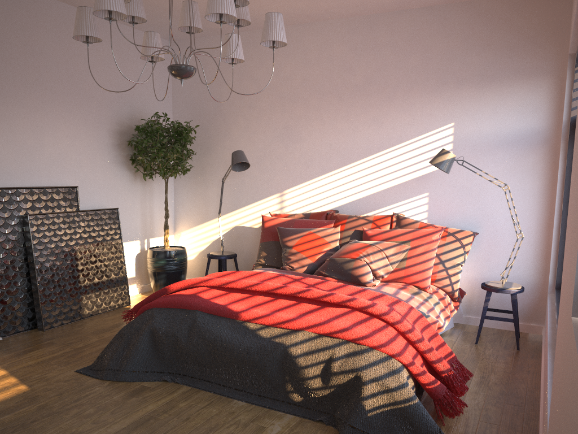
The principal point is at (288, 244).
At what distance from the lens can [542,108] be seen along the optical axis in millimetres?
4240

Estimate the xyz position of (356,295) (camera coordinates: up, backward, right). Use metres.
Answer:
(-0.34, -3.38, 0.46)

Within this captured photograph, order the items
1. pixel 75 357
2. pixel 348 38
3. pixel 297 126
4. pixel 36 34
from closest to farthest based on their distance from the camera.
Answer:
pixel 75 357, pixel 36 34, pixel 348 38, pixel 297 126

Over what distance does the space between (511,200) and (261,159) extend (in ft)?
8.67

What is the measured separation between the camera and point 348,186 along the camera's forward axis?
5.11 meters

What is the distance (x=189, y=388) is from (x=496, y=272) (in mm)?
2936

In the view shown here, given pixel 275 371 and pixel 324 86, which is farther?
pixel 324 86

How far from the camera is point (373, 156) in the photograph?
4.95 meters

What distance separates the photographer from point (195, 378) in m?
3.29

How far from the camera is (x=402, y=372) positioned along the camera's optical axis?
2690 mm

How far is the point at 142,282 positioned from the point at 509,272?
3894 mm

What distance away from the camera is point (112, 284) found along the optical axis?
5.04m

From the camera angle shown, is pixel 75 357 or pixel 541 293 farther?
pixel 541 293

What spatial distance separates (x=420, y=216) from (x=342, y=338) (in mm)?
2292

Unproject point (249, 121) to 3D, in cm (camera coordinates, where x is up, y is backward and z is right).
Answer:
(136, -555, -44)

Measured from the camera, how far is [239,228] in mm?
5780

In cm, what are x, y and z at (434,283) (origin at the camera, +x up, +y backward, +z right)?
(-34, -426, 124)

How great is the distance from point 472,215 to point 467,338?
3.67 ft

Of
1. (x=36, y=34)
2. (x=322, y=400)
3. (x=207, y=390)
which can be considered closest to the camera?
(x=322, y=400)

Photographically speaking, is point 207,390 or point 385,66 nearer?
point 207,390

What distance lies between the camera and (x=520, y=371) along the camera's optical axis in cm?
359

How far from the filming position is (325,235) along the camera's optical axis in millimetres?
4616

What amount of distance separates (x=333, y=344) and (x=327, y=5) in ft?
10.6
